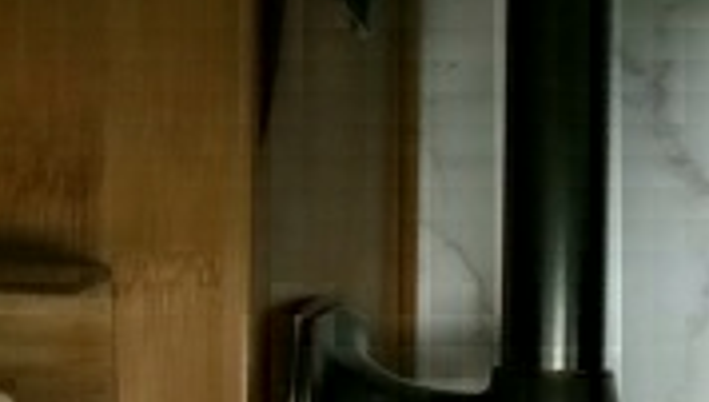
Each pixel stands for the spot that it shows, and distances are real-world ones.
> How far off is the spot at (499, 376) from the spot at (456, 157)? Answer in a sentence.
The vector from the spot at (456, 157) to the spot at (499, 376) has a length of 9.6 centimetres.
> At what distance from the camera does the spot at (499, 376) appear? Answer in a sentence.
Measured from the camera, the spot at (499, 376) is 24.3 centimetres away.
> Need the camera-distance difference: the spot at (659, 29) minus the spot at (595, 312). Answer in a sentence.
The distance from the camera to the spot at (659, 29) exceeds that to the spot at (595, 312) by 7.7 centimetres.
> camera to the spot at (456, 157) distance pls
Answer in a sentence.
The camera sees the spot at (456, 157) at a depth of 32.6 centimetres.
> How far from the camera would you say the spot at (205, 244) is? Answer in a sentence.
The camera's distance to the spot at (205, 244) comes out to 20.9 centimetres.
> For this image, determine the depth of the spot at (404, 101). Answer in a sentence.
The depth of the spot at (404, 101) is 32.0 centimetres.
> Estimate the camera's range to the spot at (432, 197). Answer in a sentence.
Seen from the camera, the spot at (432, 197) lies at a depth of 32.7 centimetres.
